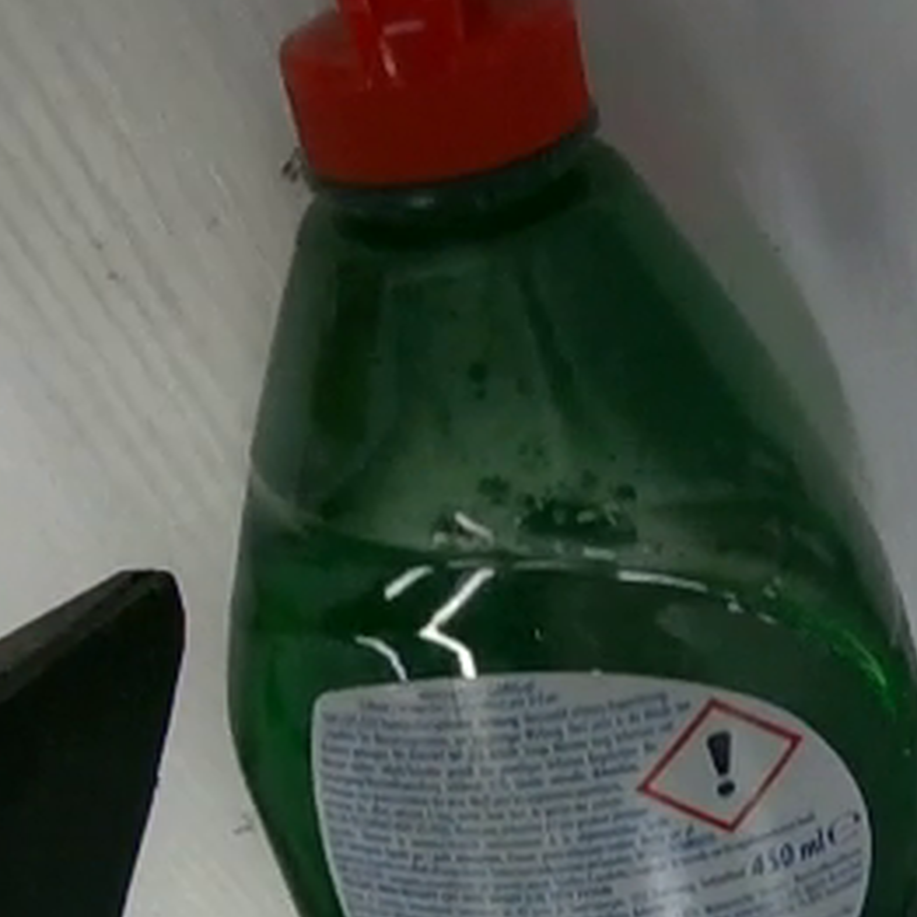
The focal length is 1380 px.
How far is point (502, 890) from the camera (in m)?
0.173
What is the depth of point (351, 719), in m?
0.159
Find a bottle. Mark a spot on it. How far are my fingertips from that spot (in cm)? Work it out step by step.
Where the fingertips would meet: at (557, 607), depth: about 14.9 cm
Bottle: at (579, 701), depth: about 15.4 cm
Forward = object depth - fingertip depth = 15.4 - 14.9 = 0.5 cm
Right of the fingertips: about 0.2 cm
Down from the fingertips: about 1.1 cm
Straight-line distance = sqrt(forward^2 + right^2 + down^2) = sqrt(0.5^2 + 0.2^2 + 1.1^2) = 1.2 cm
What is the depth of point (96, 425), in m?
0.185
